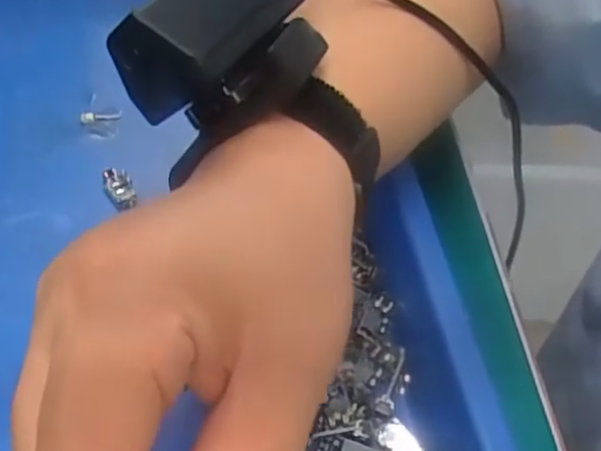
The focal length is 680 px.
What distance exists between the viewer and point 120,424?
0.125 meters

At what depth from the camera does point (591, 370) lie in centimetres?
30.7

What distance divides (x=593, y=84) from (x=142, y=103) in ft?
0.619

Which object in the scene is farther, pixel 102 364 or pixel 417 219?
pixel 417 219

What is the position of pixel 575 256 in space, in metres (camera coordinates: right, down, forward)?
(0.317, 0.036, 0.877)

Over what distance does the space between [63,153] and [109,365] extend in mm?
236

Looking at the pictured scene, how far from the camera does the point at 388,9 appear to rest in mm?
250

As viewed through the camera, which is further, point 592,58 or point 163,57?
point 592,58

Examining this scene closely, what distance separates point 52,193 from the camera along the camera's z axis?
32.3 centimetres

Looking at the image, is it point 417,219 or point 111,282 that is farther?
point 417,219

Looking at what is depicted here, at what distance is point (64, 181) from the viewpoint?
0.328 metres

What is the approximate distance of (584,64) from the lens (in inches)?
11.15

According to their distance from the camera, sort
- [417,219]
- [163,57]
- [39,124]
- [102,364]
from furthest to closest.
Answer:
[39,124]
[417,219]
[163,57]
[102,364]

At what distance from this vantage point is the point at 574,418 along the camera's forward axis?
1.047 feet

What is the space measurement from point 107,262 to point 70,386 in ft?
0.083

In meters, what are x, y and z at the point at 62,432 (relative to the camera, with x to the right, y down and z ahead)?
(-0.045, 0.039, 0.124)

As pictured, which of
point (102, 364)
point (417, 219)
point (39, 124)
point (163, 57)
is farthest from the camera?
point (39, 124)

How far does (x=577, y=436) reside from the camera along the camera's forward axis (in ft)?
1.026

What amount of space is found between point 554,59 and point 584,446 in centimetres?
15.7

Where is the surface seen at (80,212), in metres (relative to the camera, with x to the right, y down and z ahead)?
(-0.107, -0.006, 0.318)

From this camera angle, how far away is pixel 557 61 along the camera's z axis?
285mm

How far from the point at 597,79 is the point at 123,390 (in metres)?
0.235

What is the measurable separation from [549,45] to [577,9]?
0.017m
